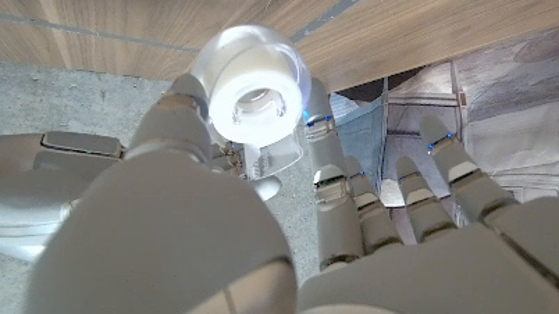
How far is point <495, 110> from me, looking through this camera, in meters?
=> 0.422 m
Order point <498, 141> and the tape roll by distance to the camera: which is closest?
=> the tape roll
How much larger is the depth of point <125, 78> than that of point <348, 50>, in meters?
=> 0.194 m
